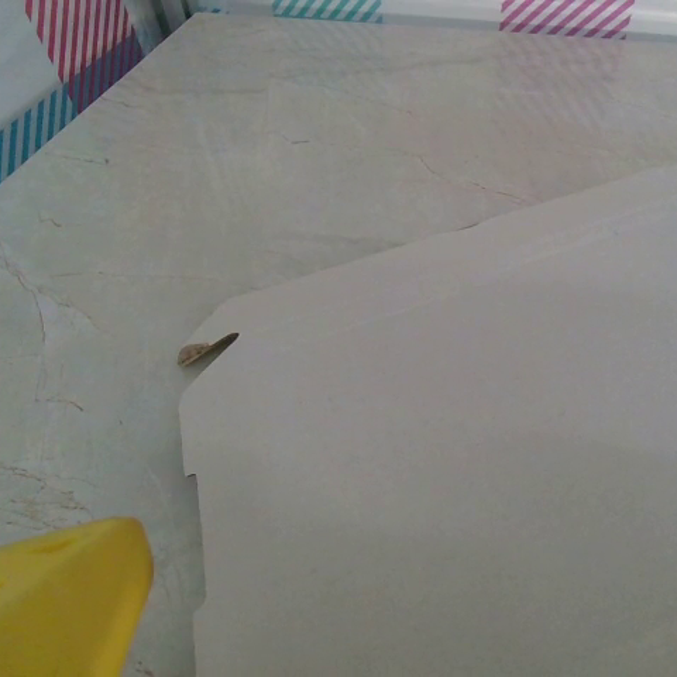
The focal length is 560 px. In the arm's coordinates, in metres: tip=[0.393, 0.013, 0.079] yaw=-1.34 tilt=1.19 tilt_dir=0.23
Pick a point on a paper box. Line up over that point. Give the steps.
Paper box: pixel (543, 452)
Where the gripper would land: (422, 645)
Error right in the image ≈ 0.037 m
Error up in the image ≈ 0.054 m
Image right, in the arm's axes = (cos(yaw), sin(yaw)) = (cos(-1.34), sin(-1.34)) = (0.229, -0.973)
Image up, in the arm's axes = (-sin(yaw), cos(yaw)) = (0.973, 0.229)
Move = error right * image right + error up * image up = 0.037 * (0.229, -0.973) + 0.054 * (0.973, 0.229) = (0.061, -0.024) m
New position = tip + move = (0.393, 0.013) + (0.061, -0.024) = (0.454, -0.011) m
Length of the move = sqrt(0.061^2 + (-0.024)^2) = 0.066 m
Already lined up (within 0.02 m)? 0.066 >= 0.02, so no
